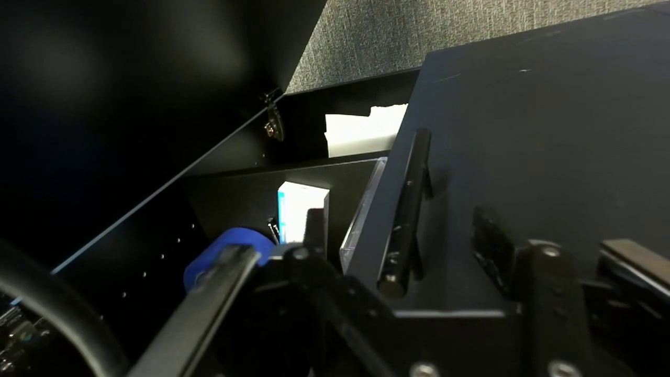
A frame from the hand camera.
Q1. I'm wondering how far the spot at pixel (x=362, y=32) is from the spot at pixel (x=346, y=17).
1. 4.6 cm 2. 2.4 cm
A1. 1

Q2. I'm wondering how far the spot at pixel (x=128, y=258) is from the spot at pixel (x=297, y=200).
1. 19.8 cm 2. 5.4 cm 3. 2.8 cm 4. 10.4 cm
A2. 1

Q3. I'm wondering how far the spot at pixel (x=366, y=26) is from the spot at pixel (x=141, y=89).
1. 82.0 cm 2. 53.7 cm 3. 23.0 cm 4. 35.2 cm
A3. 2

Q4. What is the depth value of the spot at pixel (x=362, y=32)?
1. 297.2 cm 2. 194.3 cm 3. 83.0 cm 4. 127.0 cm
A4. 3

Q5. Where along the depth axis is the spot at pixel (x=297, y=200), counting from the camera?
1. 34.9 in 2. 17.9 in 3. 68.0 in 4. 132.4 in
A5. 2

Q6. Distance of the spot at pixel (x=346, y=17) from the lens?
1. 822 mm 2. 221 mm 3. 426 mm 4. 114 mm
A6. 1

